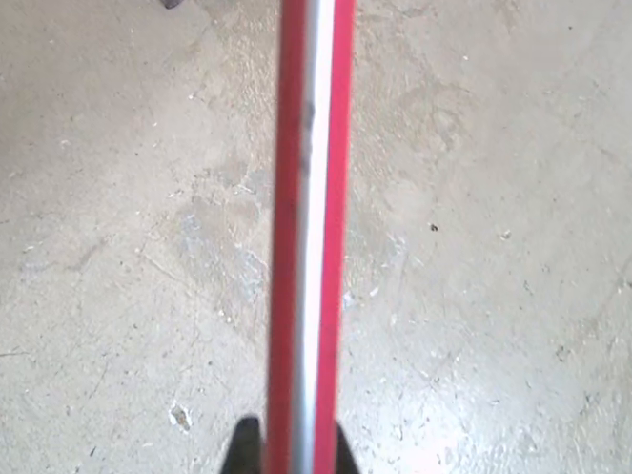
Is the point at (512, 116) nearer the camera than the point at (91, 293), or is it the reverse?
The point at (91, 293)

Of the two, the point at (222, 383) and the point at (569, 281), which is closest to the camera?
The point at (222, 383)

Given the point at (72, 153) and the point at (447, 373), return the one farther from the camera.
The point at (447, 373)

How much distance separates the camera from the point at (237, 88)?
26.5 centimeters

